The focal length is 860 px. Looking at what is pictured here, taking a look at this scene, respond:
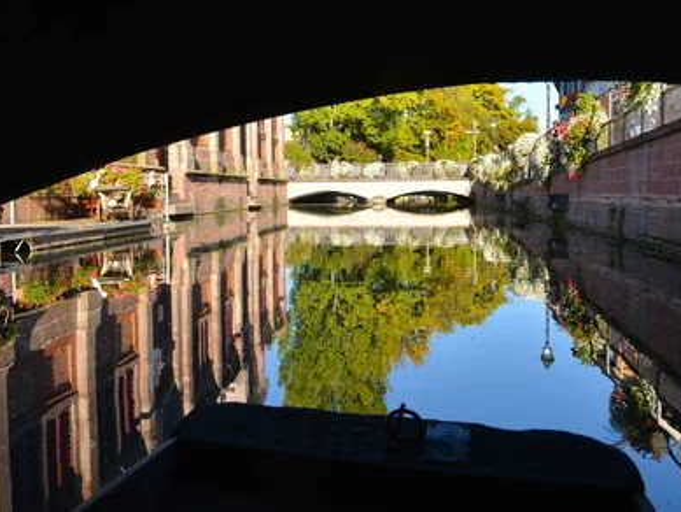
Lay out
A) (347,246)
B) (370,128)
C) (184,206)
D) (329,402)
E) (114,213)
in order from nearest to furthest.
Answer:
1. (329,402)
2. (347,246)
3. (114,213)
4. (184,206)
5. (370,128)

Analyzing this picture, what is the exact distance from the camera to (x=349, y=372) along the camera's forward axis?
6.78 metres

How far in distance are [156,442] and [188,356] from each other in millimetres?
2594

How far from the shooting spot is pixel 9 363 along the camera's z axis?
6.77 meters

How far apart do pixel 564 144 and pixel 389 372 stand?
1883 cm

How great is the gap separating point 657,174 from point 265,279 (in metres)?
7.74

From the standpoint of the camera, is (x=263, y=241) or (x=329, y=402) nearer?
(x=329, y=402)

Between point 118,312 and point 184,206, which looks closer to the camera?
point 118,312

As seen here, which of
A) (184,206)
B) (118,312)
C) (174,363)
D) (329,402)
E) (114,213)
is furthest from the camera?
(184,206)

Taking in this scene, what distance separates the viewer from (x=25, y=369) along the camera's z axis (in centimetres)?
657

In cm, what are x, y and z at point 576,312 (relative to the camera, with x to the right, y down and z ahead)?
(253, 61, 953)

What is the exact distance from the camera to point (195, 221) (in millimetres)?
29913

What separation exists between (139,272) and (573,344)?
292 inches

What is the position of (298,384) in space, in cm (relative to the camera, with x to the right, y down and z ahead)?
(-31, 95, 639)

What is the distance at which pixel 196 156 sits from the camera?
3364 centimetres

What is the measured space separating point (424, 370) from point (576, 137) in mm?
17697

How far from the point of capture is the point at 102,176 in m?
23.1

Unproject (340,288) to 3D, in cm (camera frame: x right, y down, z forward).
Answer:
(0, 44, 1175)

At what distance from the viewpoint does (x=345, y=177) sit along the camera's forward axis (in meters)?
55.3

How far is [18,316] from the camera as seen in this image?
8.71 metres

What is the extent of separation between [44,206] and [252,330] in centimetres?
1647

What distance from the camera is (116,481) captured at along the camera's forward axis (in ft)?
10.8

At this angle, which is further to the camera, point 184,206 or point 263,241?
point 184,206
